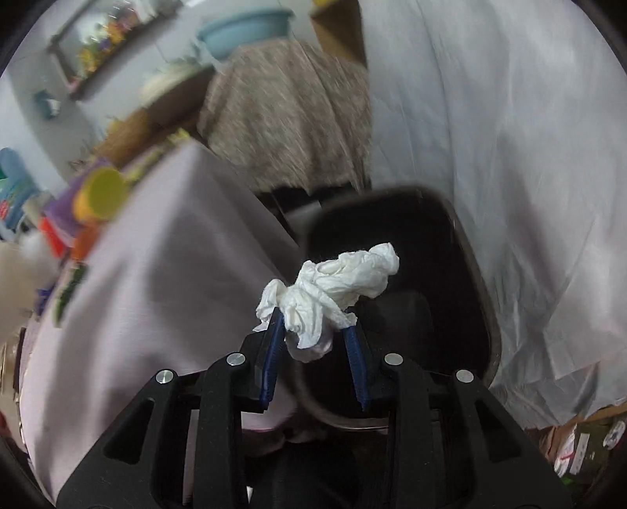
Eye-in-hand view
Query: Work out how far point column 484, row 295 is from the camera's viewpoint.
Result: 0.188 m
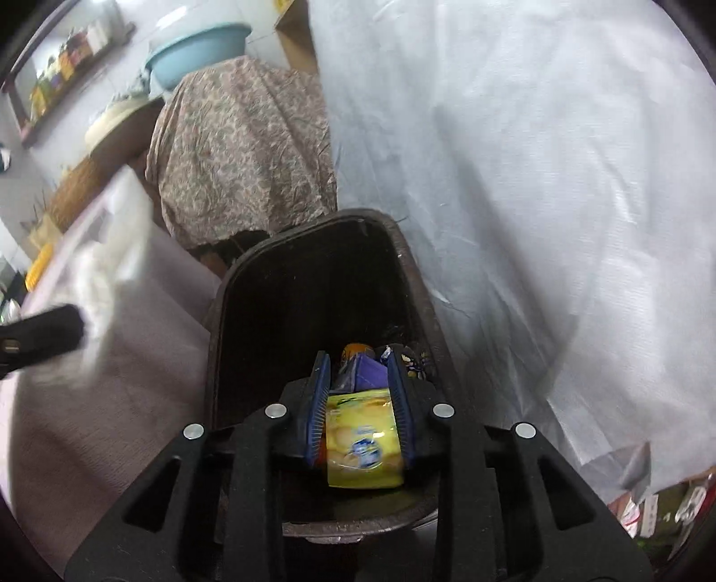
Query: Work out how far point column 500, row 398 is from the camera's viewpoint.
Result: 0.232 m
